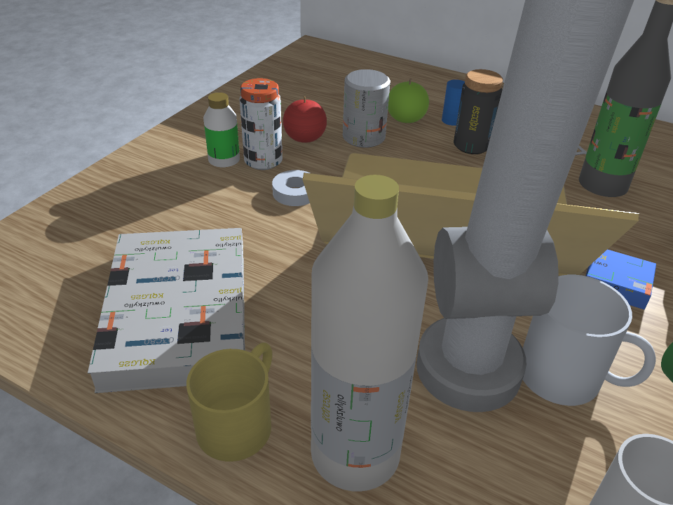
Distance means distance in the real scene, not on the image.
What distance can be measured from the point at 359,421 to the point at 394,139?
26.49 inches

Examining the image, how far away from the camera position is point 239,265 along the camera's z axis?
2.587 feet

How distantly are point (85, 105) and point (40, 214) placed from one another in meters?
1.776

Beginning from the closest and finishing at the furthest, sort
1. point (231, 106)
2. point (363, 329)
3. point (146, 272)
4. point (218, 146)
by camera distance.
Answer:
point (363, 329), point (146, 272), point (218, 146), point (231, 106)

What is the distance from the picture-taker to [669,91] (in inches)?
45.33

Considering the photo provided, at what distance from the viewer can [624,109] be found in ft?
2.950

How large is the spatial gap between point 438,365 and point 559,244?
0.672 ft

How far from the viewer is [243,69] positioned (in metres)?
2.807

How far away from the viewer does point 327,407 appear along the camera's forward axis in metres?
0.535

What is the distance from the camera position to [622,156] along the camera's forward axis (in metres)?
0.940

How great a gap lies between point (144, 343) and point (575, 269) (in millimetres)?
529

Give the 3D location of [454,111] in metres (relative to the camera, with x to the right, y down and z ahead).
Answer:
(0.209, -0.249, 1.131)

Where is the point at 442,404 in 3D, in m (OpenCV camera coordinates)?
(0.112, 0.161, 0.676)

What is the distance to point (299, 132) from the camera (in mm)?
1049

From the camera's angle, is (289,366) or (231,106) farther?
(231,106)

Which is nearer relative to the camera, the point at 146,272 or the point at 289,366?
the point at 289,366

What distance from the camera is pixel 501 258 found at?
0.556 m

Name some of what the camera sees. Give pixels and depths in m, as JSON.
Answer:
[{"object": "can", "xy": [365, 107], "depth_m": 1.029}]
